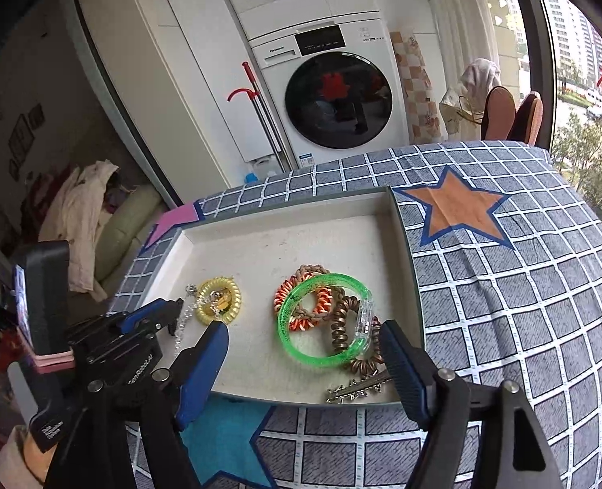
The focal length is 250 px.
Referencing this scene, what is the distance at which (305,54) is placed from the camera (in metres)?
0.850

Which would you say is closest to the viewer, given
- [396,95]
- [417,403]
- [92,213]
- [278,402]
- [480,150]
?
[417,403]

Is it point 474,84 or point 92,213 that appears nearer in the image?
point 474,84

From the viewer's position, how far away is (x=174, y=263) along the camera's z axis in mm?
315

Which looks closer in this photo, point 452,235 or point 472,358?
point 472,358

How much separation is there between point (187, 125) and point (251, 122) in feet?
1.237

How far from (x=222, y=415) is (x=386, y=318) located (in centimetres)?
16.0

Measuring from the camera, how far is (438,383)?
0.066m

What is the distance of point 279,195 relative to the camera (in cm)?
37.3

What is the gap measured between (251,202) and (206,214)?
0.302 feet

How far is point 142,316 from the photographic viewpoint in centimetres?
18.7

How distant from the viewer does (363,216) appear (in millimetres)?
277

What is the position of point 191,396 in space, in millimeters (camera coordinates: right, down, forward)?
(-37, 51, 67)

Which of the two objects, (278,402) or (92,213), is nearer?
(278,402)

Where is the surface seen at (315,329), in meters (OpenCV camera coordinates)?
(0.012, 0.069, 0.197)

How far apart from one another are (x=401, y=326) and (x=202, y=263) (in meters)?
0.253

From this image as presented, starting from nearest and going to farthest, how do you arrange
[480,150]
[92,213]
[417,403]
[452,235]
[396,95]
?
[417,403]
[452,235]
[480,150]
[92,213]
[396,95]

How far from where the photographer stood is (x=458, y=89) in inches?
24.69

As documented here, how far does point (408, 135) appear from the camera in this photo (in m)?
1.128

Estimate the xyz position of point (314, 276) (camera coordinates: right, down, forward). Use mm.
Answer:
(12, 27, 206)

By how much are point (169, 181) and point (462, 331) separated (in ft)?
3.841

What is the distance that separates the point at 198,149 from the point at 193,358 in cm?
100.1

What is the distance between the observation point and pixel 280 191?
14.91 inches
